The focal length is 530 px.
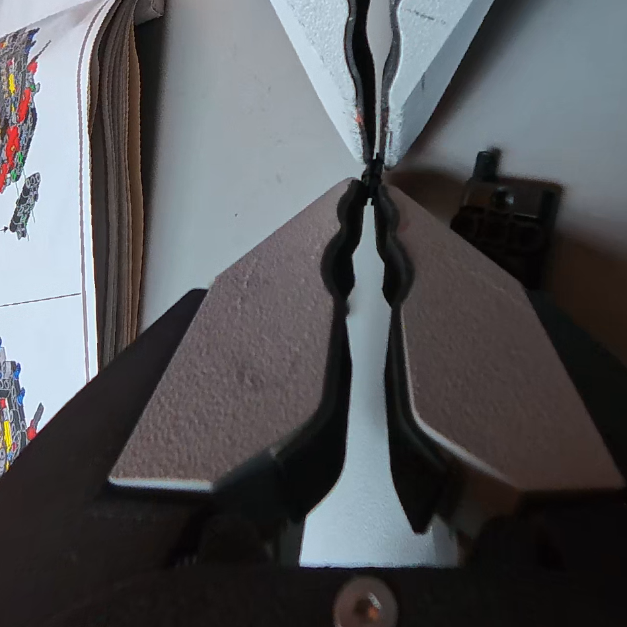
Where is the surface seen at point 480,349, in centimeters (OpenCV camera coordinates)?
(2.7, 0.5, 8.3)

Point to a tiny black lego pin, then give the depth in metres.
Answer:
(372, 171), 0.137 metres

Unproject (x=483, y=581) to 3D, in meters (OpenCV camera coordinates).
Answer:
(0.017, 0.026, 0.055)

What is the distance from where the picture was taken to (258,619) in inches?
2.16

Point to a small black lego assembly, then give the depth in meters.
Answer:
[503, 218], 0.124 meters

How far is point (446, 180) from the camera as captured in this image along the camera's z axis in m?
0.139

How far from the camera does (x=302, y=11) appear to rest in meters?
0.111

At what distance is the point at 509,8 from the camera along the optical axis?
0.131 meters

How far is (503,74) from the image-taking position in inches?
5.16

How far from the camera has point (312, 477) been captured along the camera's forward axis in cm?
7.6

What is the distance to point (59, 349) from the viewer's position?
210 millimetres

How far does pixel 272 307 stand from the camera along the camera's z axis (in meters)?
0.094
